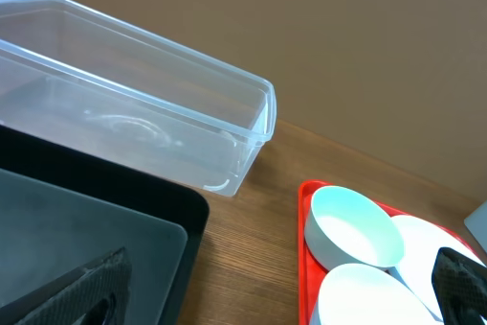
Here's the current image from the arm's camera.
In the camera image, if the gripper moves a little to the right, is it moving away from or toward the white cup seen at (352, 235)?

toward

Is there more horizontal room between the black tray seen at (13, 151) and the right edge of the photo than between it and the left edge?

yes

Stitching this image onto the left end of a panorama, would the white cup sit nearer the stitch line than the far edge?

yes

